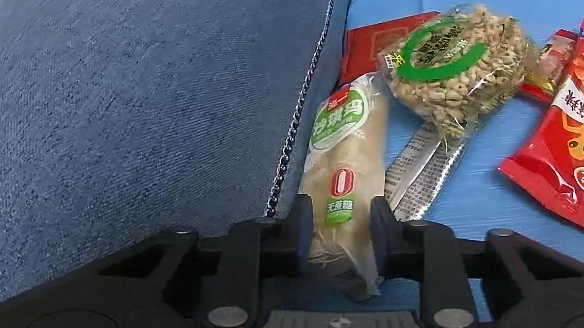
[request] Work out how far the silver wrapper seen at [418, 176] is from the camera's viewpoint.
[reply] 186 mm
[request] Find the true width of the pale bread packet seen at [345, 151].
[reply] 41 mm
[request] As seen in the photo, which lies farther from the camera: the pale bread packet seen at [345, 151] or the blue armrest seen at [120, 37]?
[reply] the pale bread packet
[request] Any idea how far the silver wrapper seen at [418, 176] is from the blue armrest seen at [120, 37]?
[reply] 146 mm
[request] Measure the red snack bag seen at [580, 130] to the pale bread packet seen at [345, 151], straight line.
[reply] 121 mm
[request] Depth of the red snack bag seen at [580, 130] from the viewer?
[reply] 169 mm
